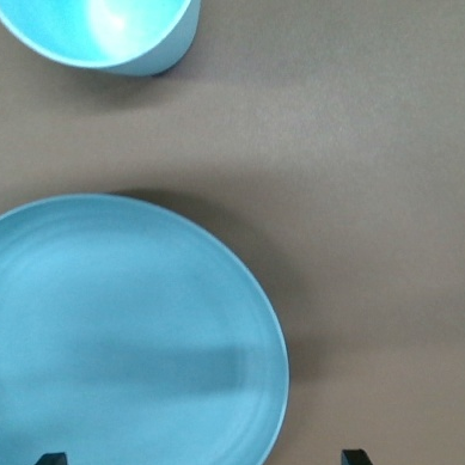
Is the blue cup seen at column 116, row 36 closer to the right or left edge of the photo?
(A) right
(B) left
B
If someone accidentally deleted half the image and the blue cup vanished, which half went, left or right?
(A) left
(B) right
A
To slide the blue plate seen at column 95, row 329 away from the centre of the photo, which side of it should I push, right or left?
(A) left
(B) right
B
